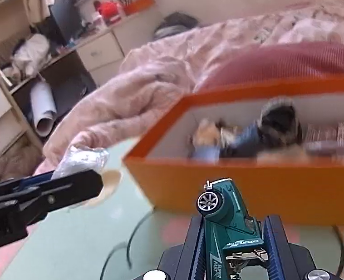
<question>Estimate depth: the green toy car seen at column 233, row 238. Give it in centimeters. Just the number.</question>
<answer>11</answer>
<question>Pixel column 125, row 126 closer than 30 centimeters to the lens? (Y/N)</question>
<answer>N</answer>
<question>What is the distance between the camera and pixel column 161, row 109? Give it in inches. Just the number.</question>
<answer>23</answer>
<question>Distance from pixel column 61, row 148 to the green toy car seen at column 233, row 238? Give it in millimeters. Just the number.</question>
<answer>615</answer>
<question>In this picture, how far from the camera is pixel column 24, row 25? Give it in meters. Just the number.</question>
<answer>1.51</answer>
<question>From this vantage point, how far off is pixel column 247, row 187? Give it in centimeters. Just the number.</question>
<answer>19</answer>
